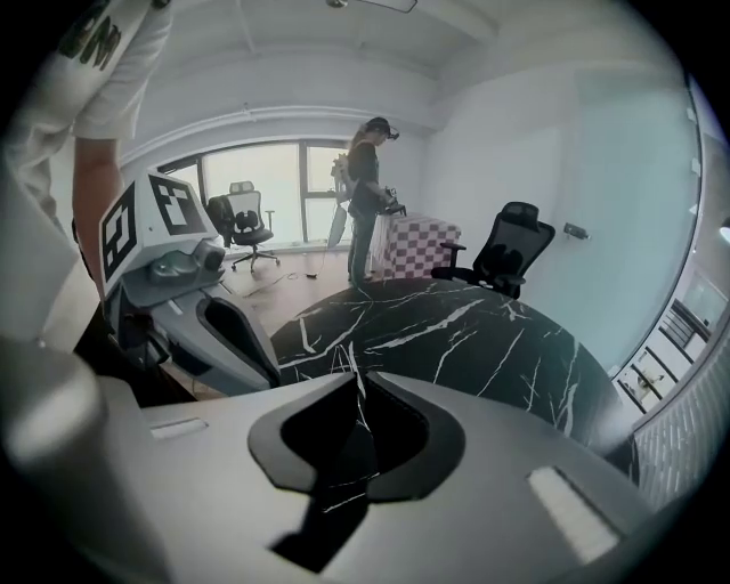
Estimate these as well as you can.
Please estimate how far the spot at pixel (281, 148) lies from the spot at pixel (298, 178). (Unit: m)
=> 0.59 meters
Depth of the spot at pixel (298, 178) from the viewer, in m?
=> 2.49 meters
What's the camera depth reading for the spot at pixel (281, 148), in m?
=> 2.20 meters
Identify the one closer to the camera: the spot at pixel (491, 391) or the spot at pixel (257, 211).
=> the spot at pixel (491, 391)
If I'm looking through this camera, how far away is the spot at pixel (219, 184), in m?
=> 2.18 meters
